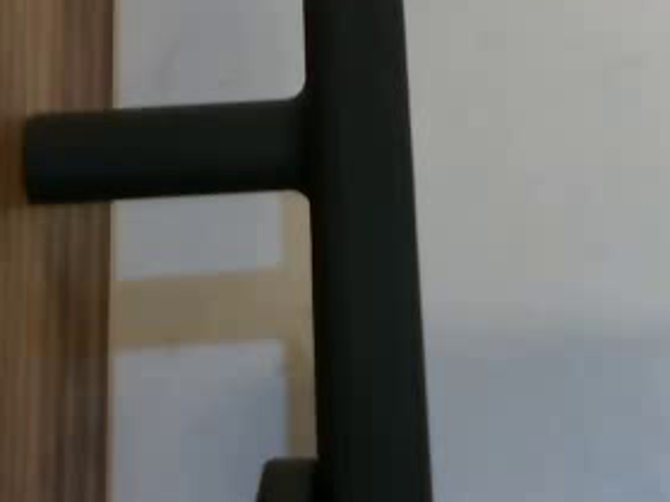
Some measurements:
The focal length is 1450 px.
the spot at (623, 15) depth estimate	27.8 cm
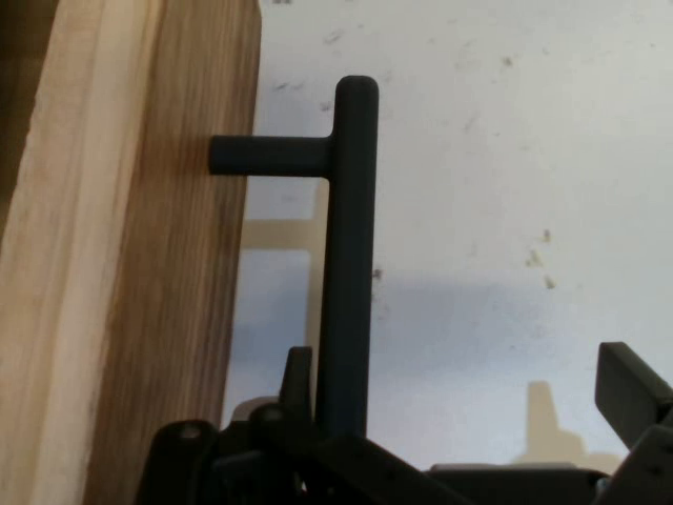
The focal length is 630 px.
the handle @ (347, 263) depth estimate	18.7 cm
